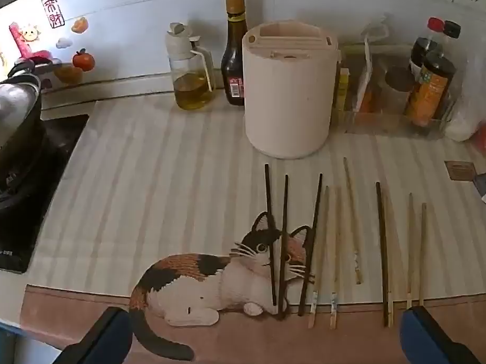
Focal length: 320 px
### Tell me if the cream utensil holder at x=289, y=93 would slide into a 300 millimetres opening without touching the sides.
yes

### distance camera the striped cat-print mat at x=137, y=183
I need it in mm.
I'd say 527 millimetres.

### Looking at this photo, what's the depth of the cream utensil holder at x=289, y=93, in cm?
Approximately 43.1 centimetres.

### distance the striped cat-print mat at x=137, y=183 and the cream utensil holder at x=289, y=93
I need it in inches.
Looks like 11.7 inches.

